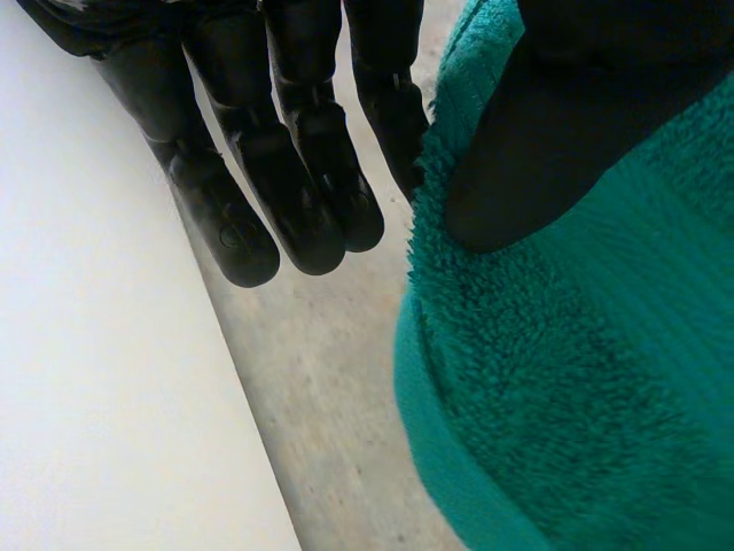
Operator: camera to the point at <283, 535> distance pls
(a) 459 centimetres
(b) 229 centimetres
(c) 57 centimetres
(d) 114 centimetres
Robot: c
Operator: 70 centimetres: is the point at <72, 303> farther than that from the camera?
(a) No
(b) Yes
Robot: a
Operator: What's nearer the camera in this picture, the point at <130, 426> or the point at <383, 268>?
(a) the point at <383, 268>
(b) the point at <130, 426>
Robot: b
